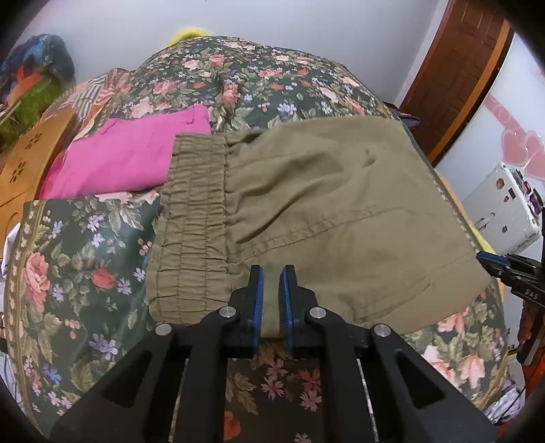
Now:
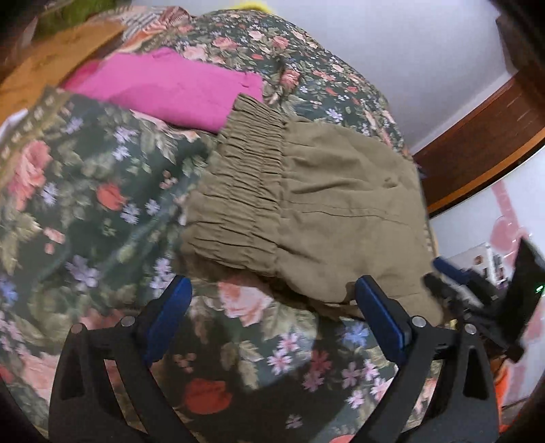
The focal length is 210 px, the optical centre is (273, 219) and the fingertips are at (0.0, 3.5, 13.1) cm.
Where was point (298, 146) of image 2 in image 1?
[245, 167]
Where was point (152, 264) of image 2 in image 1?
[152, 322]
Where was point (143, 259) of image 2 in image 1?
[144, 321]
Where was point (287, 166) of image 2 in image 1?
[232, 206]
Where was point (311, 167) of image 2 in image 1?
[262, 192]
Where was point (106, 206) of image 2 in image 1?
[103, 287]
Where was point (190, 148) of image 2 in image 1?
[152, 210]
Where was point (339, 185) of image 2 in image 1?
[298, 198]
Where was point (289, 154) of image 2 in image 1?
[234, 188]
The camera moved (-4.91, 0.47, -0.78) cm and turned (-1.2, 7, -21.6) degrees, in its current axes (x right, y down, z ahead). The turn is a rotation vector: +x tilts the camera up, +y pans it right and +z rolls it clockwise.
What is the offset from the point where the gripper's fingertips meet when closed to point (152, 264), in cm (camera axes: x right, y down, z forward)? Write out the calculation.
Same point in image 1: (152, 322)
Lens distortion: too large to triangulate
Depth by eye ≈ 12.4 cm
Right of the camera ≈ -8.3 cm
Down from the camera ≈ 3.1 cm
From the fingertips = (right, down, depth) − fingertips = (-8.3, 3.1, 12.4) − (0.0, 3.5, 13.1) = (-8.3, -0.4, -0.7) cm
Would closing now pinch that exact spot? no
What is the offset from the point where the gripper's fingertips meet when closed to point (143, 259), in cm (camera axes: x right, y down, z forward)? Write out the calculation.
Same point in image 1: (144, 321)
Lens distortion: too large to triangulate
Depth by eye ≈ 12.2 cm
Right of the camera ≈ -9.0 cm
Down from the camera ≈ 2.8 cm
From the fingertips = (right, down, depth) − fingertips = (-9.0, 2.8, 12.2) − (0.0, 3.5, 13.1) = (-9.0, -0.7, -0.9) cm
Would closing now pinch that exact spot? no
